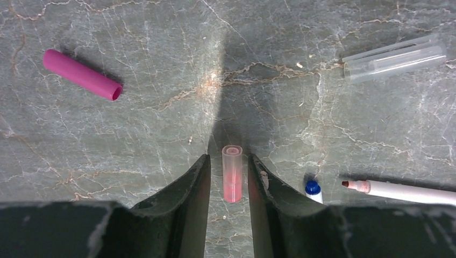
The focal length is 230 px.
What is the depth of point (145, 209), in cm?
6.6
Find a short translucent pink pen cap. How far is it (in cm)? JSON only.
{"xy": [232, 172], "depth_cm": 14.6}
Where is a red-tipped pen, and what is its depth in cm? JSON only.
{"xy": [398, 191], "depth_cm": 14.0}
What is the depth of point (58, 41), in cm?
13.2
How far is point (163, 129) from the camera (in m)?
0.15
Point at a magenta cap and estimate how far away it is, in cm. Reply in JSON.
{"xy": [82, 74], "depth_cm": 13.1}
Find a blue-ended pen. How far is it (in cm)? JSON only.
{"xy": [313, 189], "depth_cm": 14.8}
